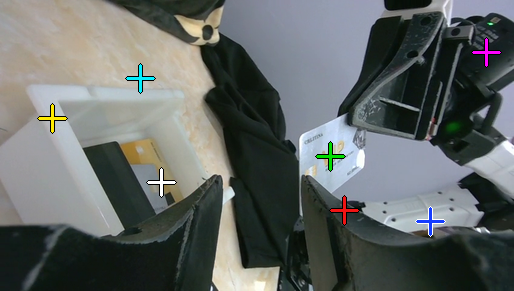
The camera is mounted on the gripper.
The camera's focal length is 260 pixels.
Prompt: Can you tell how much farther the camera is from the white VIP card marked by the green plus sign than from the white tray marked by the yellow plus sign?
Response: Roughly 36 mm

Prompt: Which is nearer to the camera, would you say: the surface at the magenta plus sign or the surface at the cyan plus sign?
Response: The surface at the magenta plus sign

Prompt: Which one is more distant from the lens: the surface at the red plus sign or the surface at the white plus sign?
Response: The surface at the white plus sign

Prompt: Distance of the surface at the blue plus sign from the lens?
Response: Roughly 447 mm

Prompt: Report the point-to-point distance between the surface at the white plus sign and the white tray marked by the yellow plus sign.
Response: Roughly 153 mm

